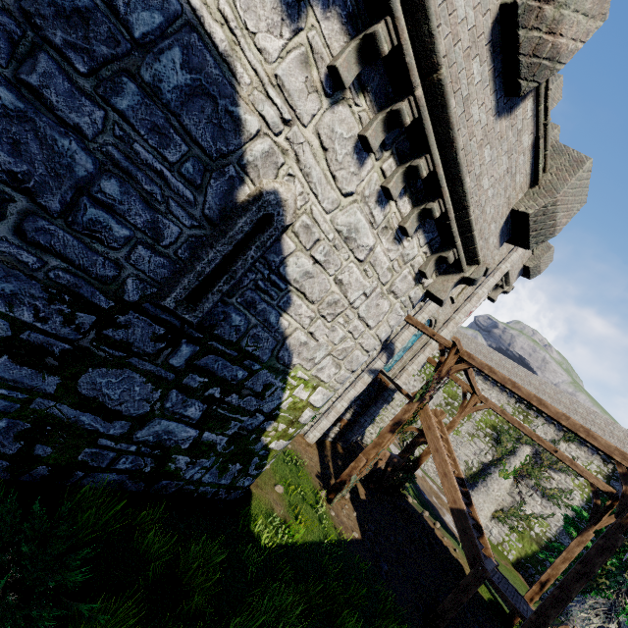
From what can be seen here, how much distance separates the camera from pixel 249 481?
25.6ft

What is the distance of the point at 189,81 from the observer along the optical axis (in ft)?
11.3

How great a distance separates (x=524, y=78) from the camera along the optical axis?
506 cm

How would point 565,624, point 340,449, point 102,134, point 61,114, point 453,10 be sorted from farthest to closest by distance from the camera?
point 340,449, point 565,624, point 453,10, point 102,134, point 61,114

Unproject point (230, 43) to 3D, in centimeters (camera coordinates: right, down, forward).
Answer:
(-92, -298, 346)

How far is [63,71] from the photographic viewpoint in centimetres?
290

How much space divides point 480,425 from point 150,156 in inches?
1588

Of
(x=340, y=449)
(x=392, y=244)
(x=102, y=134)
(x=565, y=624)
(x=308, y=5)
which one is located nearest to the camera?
(x=102, y=134)

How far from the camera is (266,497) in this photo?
29.5ft

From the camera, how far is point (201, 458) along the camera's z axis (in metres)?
6.46

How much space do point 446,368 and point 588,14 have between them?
401 inches

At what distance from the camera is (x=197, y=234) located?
425 centimetres

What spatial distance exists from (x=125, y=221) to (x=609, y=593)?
21397 mm

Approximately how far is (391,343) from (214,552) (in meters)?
11.5

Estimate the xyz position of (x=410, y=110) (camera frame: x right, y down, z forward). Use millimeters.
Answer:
(1454, -3062, 4723)

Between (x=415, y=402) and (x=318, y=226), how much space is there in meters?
9.51

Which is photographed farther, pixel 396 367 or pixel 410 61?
pixel 396 367

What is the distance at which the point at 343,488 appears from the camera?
40.4 feet

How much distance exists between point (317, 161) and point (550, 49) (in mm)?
4038

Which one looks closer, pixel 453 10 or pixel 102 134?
pixel 102 134

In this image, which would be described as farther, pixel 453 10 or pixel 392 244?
pixel 392 244

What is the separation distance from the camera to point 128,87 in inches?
126

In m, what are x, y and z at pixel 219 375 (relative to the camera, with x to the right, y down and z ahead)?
(-1.70, 1.10, 5.65)
